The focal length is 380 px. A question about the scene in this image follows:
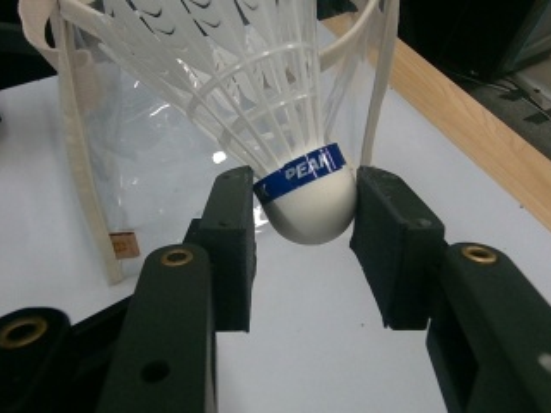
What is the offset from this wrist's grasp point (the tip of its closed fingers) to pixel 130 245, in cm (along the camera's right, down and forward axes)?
(-11.9, 2.3, 16.9)

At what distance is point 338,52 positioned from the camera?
0.155 meters

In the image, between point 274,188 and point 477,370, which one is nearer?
point 477,370

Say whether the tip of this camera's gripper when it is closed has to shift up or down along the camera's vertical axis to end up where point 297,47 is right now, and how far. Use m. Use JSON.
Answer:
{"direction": "up", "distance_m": 0.047}

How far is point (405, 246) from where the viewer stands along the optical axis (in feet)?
0.256

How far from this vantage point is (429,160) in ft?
1.269

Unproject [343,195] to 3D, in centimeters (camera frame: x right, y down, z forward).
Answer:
(1.8, -0.3, 10.2)

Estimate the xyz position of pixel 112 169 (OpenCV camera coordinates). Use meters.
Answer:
(-0.167, -0.038, 0.386)

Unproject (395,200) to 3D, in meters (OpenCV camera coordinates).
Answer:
(0.028, -0.001, 0.088)

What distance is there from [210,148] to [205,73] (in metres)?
0.304

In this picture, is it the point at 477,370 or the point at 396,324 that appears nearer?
the point at 477,370

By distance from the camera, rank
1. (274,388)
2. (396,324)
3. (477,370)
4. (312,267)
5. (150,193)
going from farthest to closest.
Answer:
(150,193)
(312,267)
(274,388)
(396,324)
(477,370)

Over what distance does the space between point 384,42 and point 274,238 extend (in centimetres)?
17.9

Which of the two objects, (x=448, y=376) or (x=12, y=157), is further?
(x=12, y=157)

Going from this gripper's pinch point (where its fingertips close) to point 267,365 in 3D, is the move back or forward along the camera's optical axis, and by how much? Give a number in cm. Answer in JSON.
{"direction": "forward", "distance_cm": 16.2}

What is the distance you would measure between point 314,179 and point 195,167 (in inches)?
11.72

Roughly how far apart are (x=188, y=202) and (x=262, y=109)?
27.0cm

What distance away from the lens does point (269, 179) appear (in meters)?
0.101

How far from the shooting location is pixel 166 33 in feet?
0.308

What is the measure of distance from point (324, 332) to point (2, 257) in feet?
0.914

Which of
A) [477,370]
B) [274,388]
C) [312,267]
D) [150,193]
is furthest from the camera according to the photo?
[150,193]

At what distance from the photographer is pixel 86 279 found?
0.310 m

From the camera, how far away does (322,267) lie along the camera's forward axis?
12.57 inches

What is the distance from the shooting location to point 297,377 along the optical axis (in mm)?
270

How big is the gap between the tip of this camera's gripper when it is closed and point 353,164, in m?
0.280

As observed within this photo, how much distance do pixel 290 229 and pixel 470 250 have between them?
0.150 feet

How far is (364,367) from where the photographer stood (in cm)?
27.4
